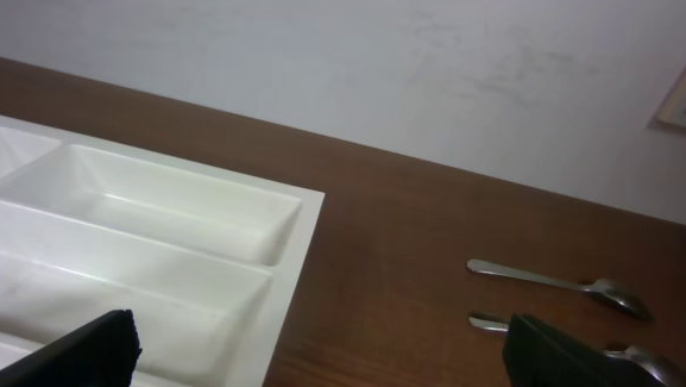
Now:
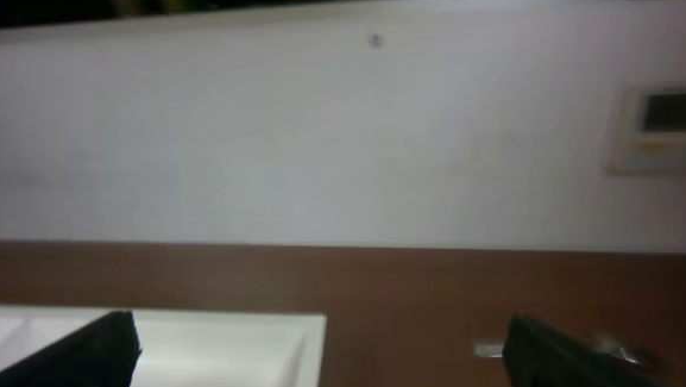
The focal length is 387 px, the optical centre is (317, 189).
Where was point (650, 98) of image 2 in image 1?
out of view
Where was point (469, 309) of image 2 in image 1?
[469, 228]
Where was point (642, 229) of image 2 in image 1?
[660, 196]
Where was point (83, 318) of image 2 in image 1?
[60, 139]
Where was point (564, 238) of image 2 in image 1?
[577, 188]
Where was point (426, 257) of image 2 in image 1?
[433, 173]
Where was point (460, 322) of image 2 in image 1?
[458, 237]
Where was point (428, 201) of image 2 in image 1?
[452, 115]
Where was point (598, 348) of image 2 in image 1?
[591, 290]
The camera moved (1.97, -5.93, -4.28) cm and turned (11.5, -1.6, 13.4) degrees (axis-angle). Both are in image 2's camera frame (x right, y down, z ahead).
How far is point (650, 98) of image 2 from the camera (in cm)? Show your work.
Match in image 1: out of view, so can't triangulate
Estimated depth ≈ 53.1 cm
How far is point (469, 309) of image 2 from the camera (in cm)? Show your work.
Match in image 1: (469, 228)
Lens distortion: small
With the camera's turn undone = (469, 228) rotated by (-11.5, 1.6, -13.4) degrees = (501, 269)
Shift in y = 269 - 309 = -40 px
Pixels from centre = 269 - 189 = 80 px
Depth = (focal length · move down - pixels from centre · move ahead) / shift = (387 · (-5.93) - 80 · (-4.28)) / (-40) = (-2294.91 - (-342.4)) / (-40) = -1952.51 / (-40) = 48.8 cm
